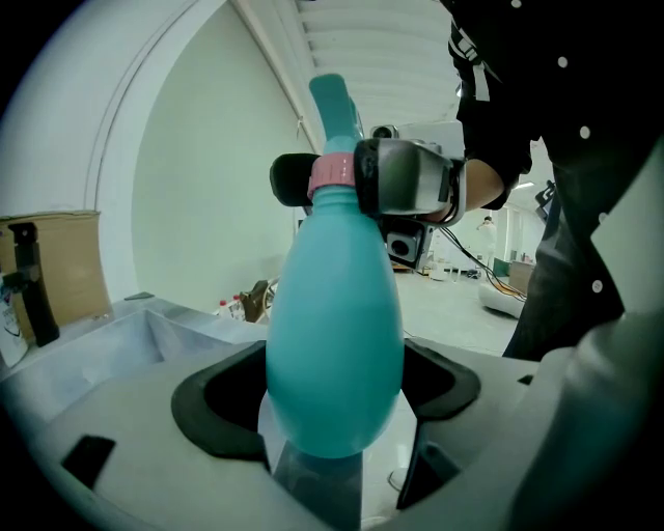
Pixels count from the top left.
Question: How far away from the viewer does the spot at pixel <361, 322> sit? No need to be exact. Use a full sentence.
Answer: Seen from the camera, the spot at pixel <361, 322> lies at a depth of 70 mm.

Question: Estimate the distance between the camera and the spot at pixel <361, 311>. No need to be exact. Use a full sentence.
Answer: The estimated depth of the spot at pixel <361, 311> from the camera is 71 mm.

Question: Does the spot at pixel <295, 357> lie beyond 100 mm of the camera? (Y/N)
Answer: N

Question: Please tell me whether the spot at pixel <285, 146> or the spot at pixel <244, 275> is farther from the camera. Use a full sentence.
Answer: Of the spot at pixel <285, 146> and the spot at pixel <244, 275>, the camera is farther from the spot at pixel <285, 146>.

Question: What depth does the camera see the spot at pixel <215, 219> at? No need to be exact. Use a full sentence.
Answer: The spot at pixel <215, 219> is at a depth of 732 mm.

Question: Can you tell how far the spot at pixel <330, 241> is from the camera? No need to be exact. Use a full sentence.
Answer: From the lens, the spot at pixel <330, 241> is about 79 mm away.

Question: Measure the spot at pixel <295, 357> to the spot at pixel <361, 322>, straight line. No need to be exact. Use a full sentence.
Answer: A straight line from the spot at pixel <295, 357> to the spot at pixel <361, 322> would be 38 mm long.

